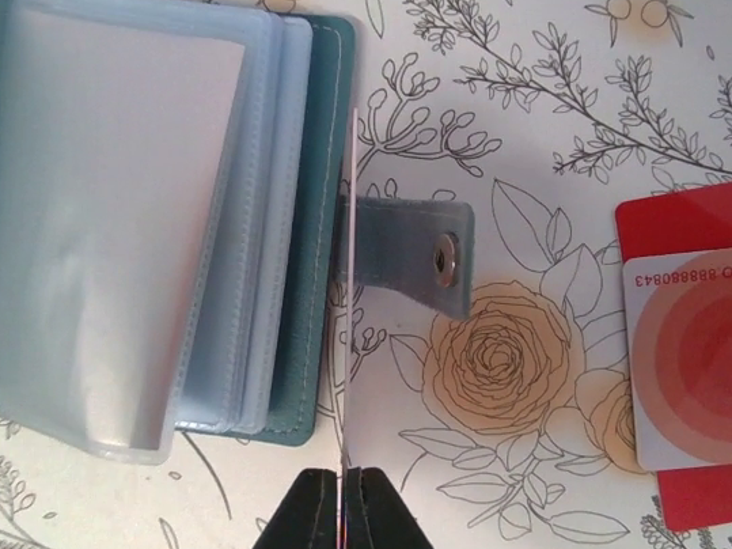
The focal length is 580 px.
Prompt: If I'm looking through this camera, how far away is point (x=346, y=271)?
Response: Approx. 14.4cm.

Prompt: How much distance separates the camera from point (x=38, y=541)?
Response: Approx. 14.3cm.

Prompt: the camera and the sleeves near (x=113, y=233) less than 31cm apart?
Response: Yes.

Prompt: Estimate depth: point (x=599, y=254).
Response: Approx. 14.8cm.

Prompt: How far is point (x=613, y=112) from the sleeves near (x=113, y=233)?
Response: Approx. 12.3cm.

Prompt: Please report the distance between the lens and point (x=296, y=457).
Response: Approx. 14.6cm.

Prompt: Can you estimate how far point (x=581, y=154) is from point (x=346, y=271)?
Response: Approx. 6.5cm.

